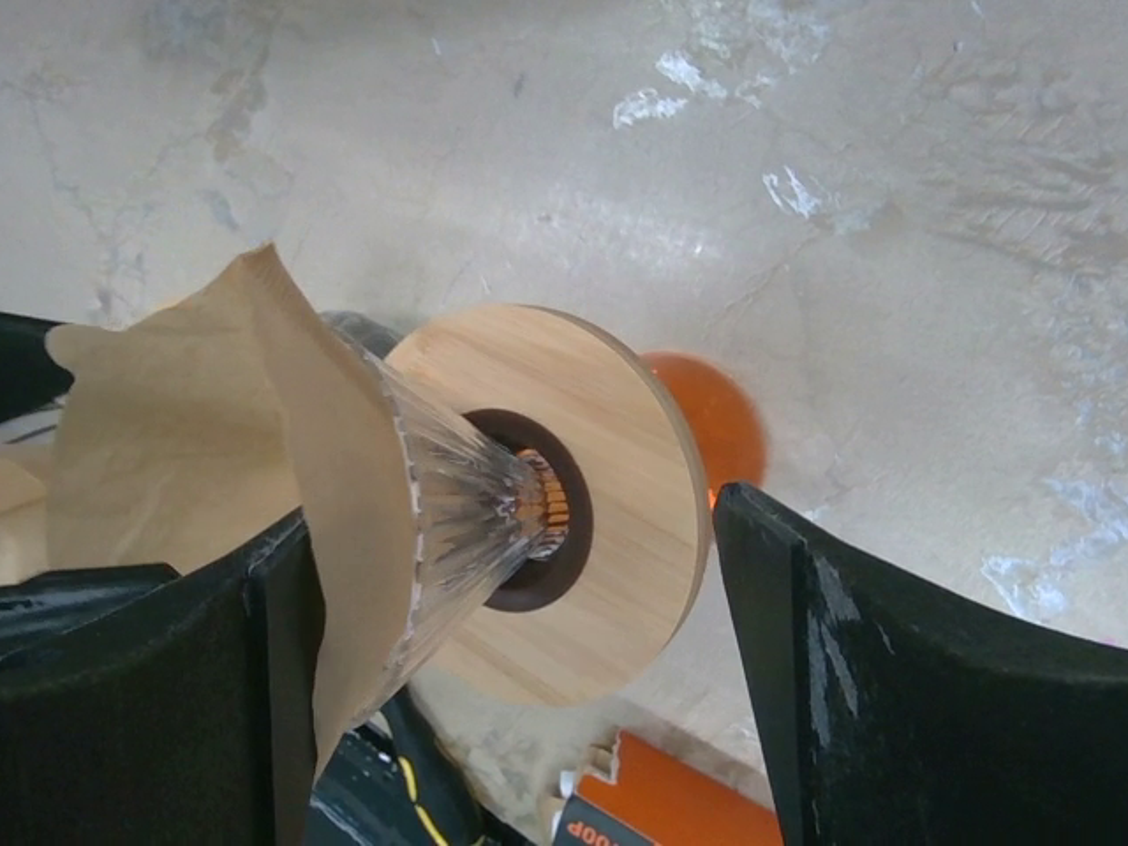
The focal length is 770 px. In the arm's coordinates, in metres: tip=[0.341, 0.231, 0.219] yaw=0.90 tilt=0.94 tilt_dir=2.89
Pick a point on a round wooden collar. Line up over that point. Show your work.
Round wooden collar: pixel (519, 360)
Spot straight below the gripper: (637, 537)
Offset right in the picture ≈ -0.032 m
Offset up in the picture ≈ 0.048 m
Picture right, in the arm's axes = (cos(yaw), sin(yaw)) = (cos(0.90), sin(0.90)) = (0.622, 0.783)
Picture up, in the arm's axes = (-sin(yaw), cos(yaw)) = (-0.783, 0.622)
Move = offset right * picture right + offset up * picture up = -0.032 * (0.622, 0.783) + 0.048 * (-0.783, 0.622) = (-0.057, 0.005) m
Goal = tip + move = (0.341, 0.231) + (-0.057, 0.005) = (0.284, 0.236) m
Length of the move = sqrt((-0.057)^2 + 0.005^2) = 0.057 m
Already lined up (within 0.02 m)? 0.057 >= 0.02, so no
